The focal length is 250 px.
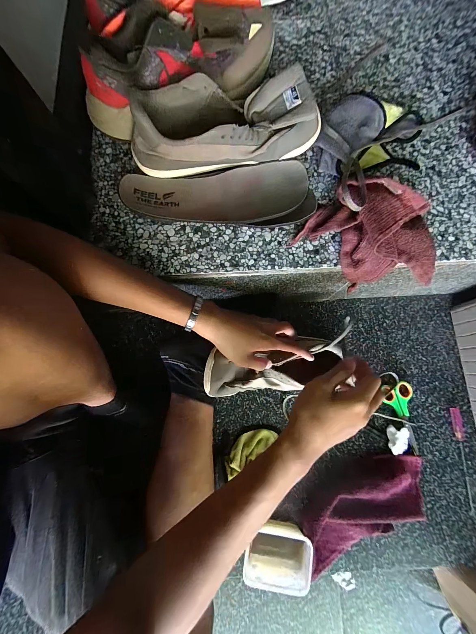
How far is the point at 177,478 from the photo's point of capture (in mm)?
373

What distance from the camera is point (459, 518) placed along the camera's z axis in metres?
0.46

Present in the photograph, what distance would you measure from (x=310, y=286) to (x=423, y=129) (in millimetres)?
310

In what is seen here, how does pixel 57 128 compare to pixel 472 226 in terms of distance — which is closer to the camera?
pixel 57 128

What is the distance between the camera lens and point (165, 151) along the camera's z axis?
341mm

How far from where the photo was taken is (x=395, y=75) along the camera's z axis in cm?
44.1

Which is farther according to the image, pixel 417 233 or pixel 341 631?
pixel 341 631

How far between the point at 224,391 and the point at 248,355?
94 mm

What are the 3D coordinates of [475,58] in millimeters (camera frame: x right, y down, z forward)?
(423, -461, 444)

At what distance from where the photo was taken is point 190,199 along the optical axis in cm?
38.5

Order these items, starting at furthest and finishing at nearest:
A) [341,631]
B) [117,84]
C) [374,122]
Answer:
1. [341,631]
2. [374,122]
3. [117,84]

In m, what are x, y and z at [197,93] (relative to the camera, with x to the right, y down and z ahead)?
(-0.057, -0.312, 0.349)

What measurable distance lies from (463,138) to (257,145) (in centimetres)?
34.7

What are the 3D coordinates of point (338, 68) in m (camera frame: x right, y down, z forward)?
(0.179, -0.441, 0.442)

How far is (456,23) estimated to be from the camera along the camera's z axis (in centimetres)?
46.0

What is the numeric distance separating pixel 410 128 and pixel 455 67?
176 mm

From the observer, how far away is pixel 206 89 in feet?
1.13

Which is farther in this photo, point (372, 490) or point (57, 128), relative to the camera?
point (372, 490)

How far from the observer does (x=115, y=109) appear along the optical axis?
35.7 cm

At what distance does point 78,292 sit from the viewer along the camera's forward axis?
302mm

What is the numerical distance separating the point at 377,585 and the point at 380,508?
0.32 meters

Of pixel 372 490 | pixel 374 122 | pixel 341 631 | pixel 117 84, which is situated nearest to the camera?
pixel 117 84

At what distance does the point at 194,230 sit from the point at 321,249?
7.67 inches
